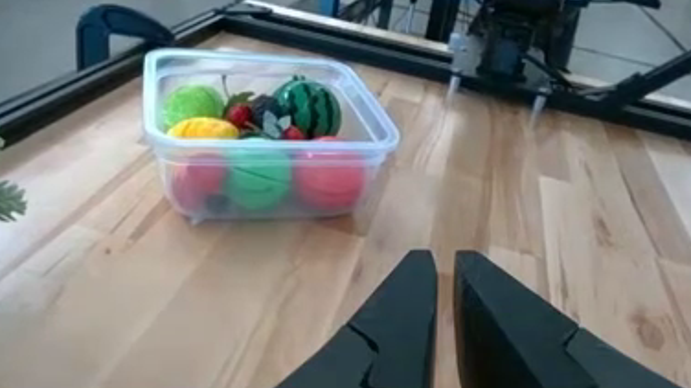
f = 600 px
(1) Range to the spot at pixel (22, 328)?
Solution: Approx. 12.3 inches.
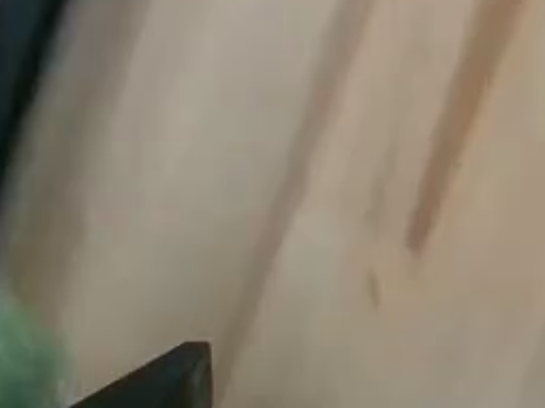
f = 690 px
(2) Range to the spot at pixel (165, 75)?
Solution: Approx. 9.5 inches.
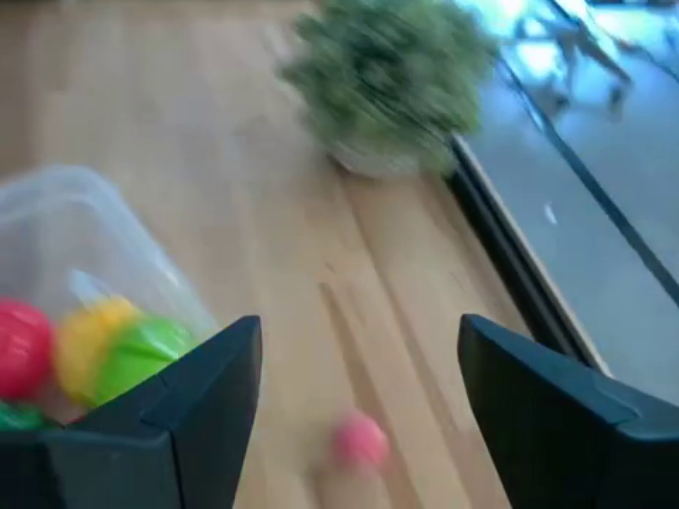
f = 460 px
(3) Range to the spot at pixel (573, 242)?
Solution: Approx. 70.9 inches.
